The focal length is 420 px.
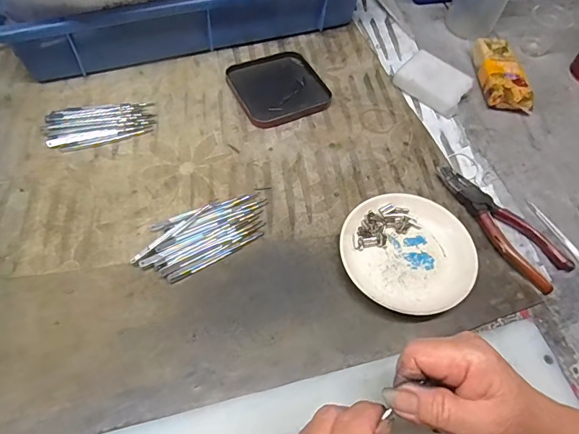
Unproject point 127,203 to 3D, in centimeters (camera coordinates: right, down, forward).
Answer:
(-15.5, -1.3, 40.7)

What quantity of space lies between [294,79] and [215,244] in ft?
0.790

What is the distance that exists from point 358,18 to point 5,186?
0.474 metres

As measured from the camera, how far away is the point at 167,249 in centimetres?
37.6

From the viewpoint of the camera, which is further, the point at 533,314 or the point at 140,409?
the point at 533,314

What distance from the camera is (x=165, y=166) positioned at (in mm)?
432

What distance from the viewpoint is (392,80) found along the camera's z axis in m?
0.518

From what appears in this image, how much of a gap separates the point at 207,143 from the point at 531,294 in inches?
13.64

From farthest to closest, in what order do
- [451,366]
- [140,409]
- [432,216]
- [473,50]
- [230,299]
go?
[473,50] → [432,216] → [230,299] → [140,409] → [451,366]

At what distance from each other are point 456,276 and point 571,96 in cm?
33.4

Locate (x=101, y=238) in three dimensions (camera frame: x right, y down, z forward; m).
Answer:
(-0.170, 0.019, 0.386)

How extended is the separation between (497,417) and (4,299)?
367mm

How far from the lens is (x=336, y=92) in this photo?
19.97 inches

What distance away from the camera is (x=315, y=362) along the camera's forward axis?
0.337 m

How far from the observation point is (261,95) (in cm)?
49.1

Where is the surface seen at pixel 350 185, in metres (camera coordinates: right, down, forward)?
(0.063, -0.033, 0.437)

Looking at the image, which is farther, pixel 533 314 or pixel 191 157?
pixel 191 157

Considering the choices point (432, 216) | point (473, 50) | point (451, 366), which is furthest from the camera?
point (473, 50)

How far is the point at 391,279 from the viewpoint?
37.6cm

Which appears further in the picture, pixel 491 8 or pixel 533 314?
pixel 491 8

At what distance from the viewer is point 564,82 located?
1.794 ft

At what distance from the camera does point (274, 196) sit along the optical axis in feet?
1.386

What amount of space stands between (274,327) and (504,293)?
20.8cm
